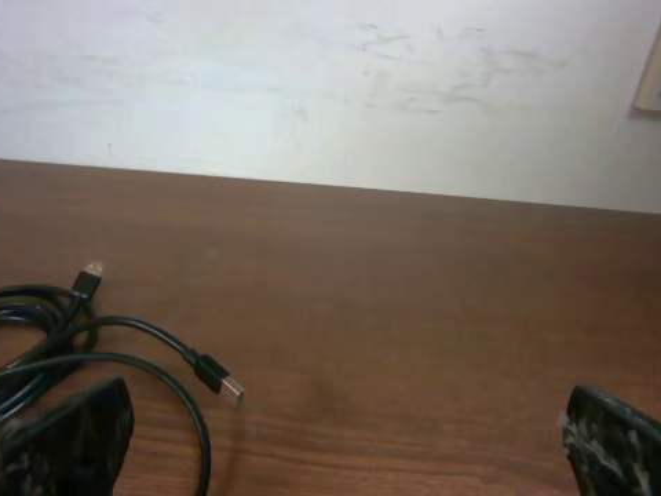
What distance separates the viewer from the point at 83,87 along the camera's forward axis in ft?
1.942

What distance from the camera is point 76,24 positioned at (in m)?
0.554

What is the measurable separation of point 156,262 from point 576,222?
507mm

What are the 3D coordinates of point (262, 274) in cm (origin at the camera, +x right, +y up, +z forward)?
(-6.5, -2.6, 43.6)

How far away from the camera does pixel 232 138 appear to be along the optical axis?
608 mm

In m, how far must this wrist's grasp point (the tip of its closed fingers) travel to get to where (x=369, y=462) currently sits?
0.198

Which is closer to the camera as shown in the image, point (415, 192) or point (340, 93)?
point (340, 93)

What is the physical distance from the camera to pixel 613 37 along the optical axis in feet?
1.634

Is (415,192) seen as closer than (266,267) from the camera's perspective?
No

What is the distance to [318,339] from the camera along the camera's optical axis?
0.359 metres

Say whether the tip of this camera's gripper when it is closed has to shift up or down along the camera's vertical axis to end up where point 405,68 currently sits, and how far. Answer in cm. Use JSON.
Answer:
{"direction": "up", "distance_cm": 25.4}

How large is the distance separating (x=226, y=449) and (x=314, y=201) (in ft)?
1.188

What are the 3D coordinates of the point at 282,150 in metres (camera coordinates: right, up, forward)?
(-0.063, 0.132, 0.610)

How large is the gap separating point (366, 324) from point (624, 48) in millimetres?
450

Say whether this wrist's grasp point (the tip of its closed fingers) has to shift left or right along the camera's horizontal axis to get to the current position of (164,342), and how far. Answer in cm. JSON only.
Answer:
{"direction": "left", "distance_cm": 13.1}

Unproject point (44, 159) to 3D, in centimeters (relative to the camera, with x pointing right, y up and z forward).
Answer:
(-40.6, 12.6, 65.0)

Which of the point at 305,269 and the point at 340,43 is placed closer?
the point at 305,269

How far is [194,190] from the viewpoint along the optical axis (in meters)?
0.596

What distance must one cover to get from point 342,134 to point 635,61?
363mm

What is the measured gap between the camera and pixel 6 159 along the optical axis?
2.157ft

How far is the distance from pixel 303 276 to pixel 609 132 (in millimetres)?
436

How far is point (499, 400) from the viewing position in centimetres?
31.1

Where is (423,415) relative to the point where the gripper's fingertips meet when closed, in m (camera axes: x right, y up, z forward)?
(0.059, -0.078, 0.203)

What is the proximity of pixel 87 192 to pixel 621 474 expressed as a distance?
62.4 cm

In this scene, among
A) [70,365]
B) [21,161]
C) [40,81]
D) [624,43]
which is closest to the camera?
[70,365]

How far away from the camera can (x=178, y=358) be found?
1.101 ft

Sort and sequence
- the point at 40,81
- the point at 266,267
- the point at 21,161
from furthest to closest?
the point at 21,161, the point at 40,81, the point at 266,267
